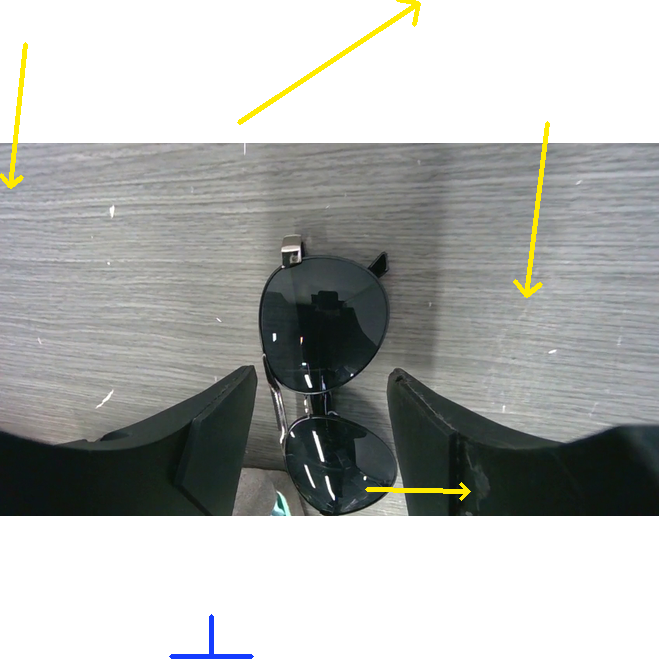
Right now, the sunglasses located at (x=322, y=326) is 2 centimeters from the gripper tips.
